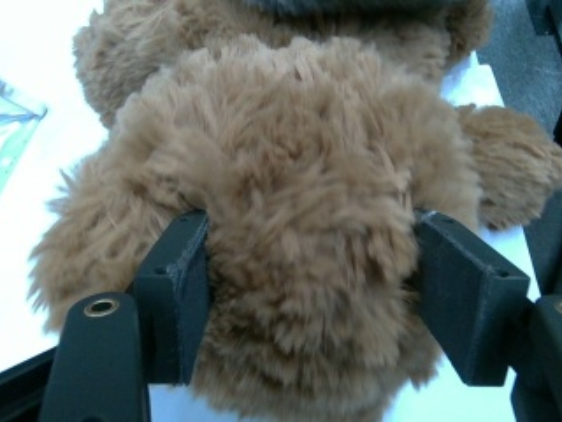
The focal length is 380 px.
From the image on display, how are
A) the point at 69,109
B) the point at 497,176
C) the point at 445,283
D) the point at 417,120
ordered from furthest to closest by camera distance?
1. the point at 69,109
2. the point at 497,176
3. the point at 417,120
4. the point at 445,283

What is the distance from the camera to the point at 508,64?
3.673 ft

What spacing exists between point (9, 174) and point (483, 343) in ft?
0.94

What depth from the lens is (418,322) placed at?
0.299 feet

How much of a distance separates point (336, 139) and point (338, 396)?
6.1 centimetres

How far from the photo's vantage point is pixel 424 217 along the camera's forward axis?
9.3 centimetres

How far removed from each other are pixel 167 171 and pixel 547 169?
161 millimetres

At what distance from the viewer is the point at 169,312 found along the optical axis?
0.223ft

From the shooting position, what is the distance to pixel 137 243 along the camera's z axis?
0.289 ft

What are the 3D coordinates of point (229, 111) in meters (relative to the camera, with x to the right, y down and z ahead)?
(-0.013, -0.025, 0.095)

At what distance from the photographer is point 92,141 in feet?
0.83

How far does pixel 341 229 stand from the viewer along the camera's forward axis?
8.6 cm

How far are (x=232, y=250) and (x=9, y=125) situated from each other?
0.883 feet

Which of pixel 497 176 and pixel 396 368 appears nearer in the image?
pixel 396 368

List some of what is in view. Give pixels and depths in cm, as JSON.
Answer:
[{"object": "teddy bear", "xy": [301, 176], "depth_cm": 8.9}]

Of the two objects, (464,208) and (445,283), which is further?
(464,208)

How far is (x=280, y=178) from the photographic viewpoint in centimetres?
8.9

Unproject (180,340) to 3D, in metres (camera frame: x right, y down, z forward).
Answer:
(-0.018, 0.024, 0.069)
